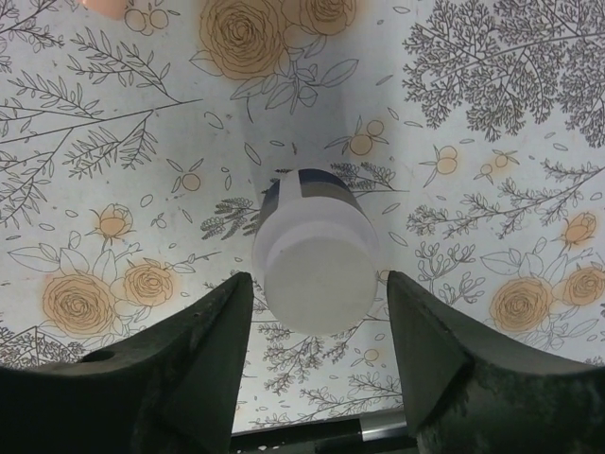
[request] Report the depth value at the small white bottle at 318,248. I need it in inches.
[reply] 5.4in.
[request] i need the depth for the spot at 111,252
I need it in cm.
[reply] 22.4cm.
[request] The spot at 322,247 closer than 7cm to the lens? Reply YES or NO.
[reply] NO.
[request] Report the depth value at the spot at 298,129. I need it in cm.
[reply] 20.6cm.
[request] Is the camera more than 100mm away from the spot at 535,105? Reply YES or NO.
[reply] YES.
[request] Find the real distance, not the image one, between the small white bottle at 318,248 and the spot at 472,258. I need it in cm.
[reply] 13.4cm.
